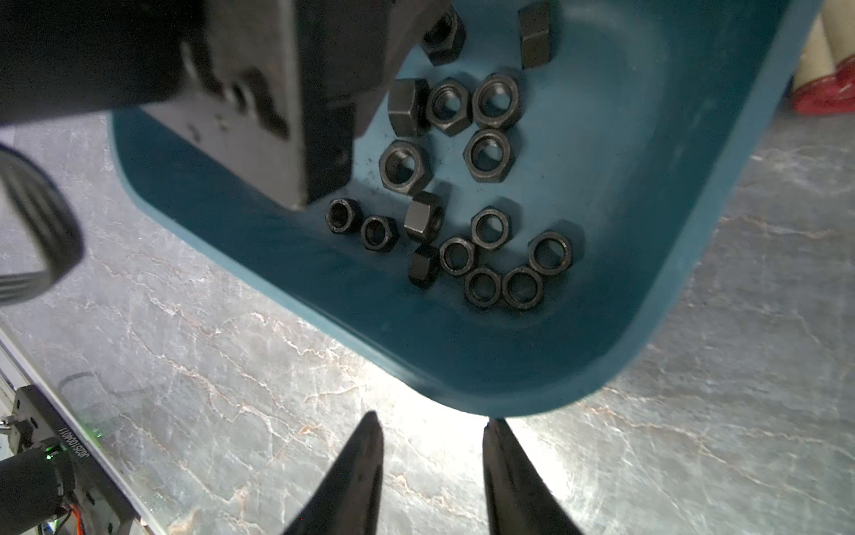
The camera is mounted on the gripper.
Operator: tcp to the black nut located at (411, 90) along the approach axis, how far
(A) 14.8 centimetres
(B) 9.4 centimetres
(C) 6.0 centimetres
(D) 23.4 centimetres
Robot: (B)
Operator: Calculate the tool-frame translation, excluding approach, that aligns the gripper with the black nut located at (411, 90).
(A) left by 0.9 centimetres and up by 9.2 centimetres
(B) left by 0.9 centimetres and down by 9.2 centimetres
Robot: (A)
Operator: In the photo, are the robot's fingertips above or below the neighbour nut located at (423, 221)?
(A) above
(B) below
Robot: (B)
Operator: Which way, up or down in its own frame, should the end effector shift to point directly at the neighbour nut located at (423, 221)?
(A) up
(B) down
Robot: (A)
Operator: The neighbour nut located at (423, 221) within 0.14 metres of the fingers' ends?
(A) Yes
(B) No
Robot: (A)
